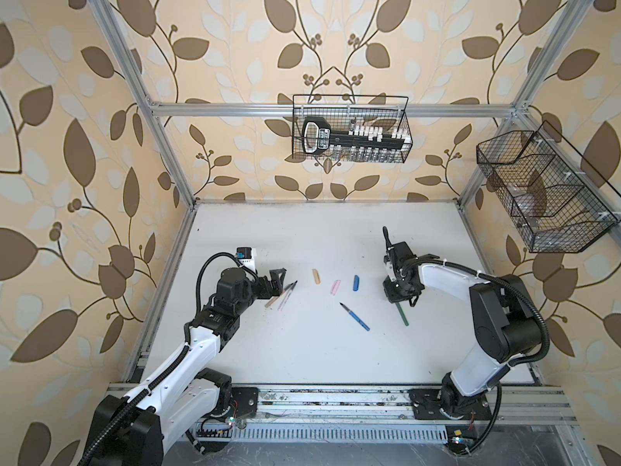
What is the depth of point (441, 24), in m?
0.766
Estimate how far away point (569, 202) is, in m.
0.712
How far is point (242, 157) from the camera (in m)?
1.094
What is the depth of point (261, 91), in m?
0.906
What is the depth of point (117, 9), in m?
0.748
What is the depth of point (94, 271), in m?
0.732
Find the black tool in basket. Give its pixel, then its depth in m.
(318, 135), 0.845 m
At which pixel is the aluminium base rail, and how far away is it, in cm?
(303, 416), 73.8 cm
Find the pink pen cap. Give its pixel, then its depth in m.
(335, 285), 0.966 m
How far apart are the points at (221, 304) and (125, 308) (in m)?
0.423
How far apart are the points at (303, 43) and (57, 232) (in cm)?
77.3
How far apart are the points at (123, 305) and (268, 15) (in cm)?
90.9
